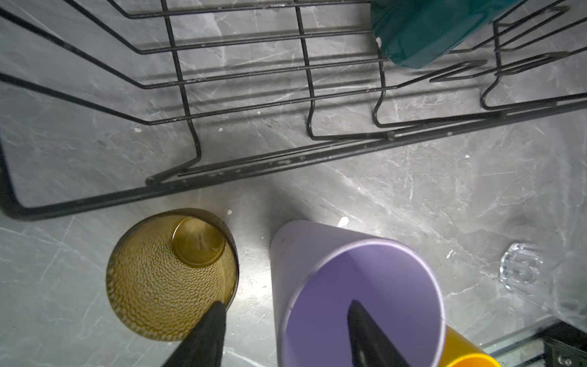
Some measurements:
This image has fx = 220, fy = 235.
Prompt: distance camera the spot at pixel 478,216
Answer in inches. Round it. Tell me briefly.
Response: Roughly 11in.

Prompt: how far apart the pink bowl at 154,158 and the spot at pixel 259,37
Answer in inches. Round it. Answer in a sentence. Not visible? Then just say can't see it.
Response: can't see it

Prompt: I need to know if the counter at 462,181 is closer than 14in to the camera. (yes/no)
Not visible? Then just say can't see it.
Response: yes

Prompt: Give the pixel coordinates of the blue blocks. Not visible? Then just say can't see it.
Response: can't see it

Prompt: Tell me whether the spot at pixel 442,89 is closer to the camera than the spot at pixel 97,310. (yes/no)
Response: no

